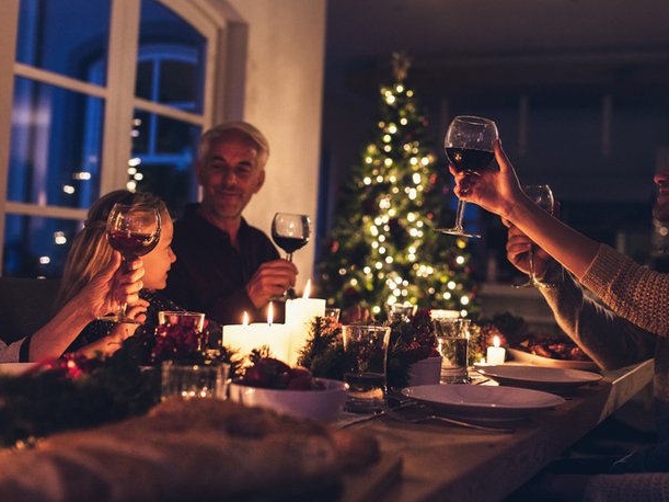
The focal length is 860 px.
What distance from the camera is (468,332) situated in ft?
6.57

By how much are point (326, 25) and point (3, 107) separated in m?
4.02

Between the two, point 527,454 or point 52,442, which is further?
point 527,454

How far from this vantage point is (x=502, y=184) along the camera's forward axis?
1.85 meters

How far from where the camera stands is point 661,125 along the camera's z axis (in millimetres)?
8987

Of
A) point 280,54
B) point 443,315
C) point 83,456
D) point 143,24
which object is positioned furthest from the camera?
point 280,54

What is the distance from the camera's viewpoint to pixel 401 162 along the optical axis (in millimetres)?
5596

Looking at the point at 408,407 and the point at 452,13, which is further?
the point at 452,13

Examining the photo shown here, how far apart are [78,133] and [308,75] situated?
206 cm

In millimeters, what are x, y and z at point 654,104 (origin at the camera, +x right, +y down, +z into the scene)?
(3092, -1414, 8287)

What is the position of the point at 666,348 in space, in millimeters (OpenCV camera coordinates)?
(837, 244, 2166)

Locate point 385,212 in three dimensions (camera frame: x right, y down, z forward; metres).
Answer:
(0.33, -0.25, 5.49)

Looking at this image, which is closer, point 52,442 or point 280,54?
point 52,442

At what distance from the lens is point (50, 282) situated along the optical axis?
2.72m

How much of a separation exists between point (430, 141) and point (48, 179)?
2595mm

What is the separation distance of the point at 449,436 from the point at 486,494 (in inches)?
6.6

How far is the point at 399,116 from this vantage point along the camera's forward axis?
563cm

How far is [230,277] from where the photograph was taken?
10.1ft

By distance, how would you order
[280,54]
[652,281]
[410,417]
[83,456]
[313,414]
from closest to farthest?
[83,456], [313,414], [410,417], [652,281], [280,54]

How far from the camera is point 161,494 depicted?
2.33 feet

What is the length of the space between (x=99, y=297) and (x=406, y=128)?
401 cm

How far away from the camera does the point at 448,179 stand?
5.94m

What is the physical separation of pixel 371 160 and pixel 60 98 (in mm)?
2209
